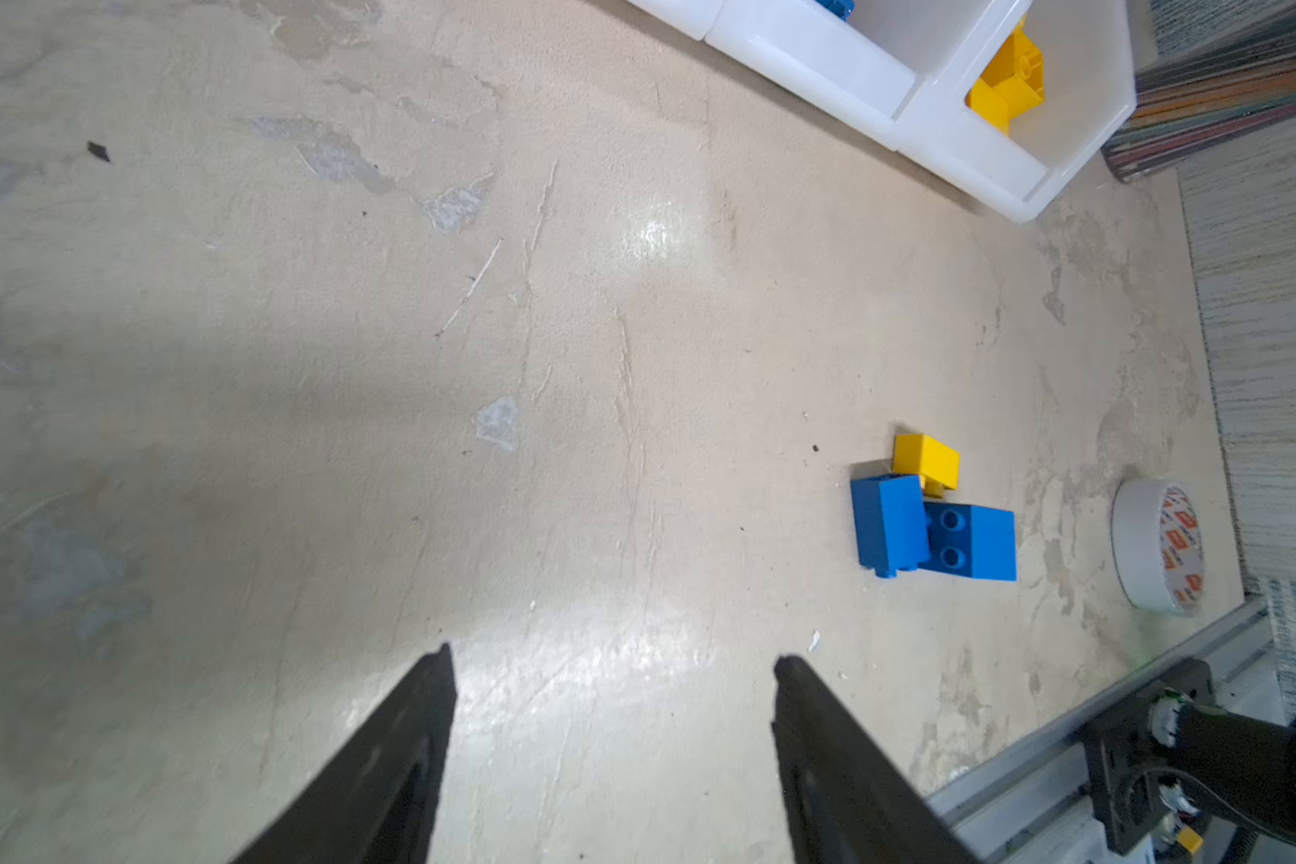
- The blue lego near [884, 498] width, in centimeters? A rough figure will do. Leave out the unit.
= 3
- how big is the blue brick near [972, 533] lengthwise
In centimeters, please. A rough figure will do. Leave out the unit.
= 4
